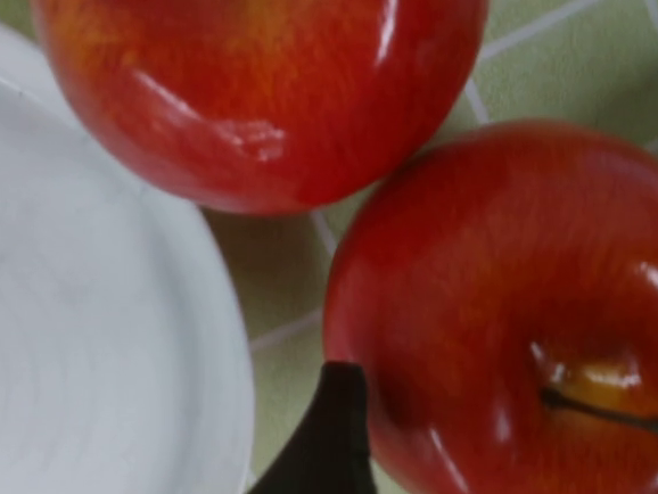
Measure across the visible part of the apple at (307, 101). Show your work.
Physical span ≈ 6.4 cm
Edges: (68, 101), (453, 101)
Span in the image = 453 − 68 = 385 px
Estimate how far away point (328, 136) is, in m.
0.107
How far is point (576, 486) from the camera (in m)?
0.116
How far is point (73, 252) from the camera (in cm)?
17.0
